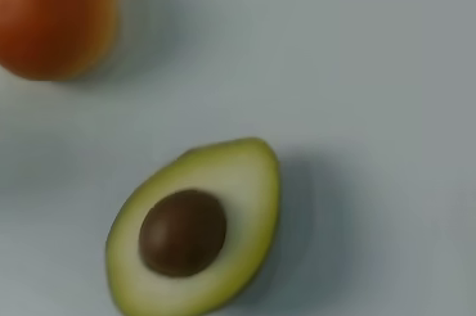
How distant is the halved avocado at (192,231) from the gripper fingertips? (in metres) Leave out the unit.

0.204

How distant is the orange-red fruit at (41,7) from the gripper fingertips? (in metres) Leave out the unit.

0.240

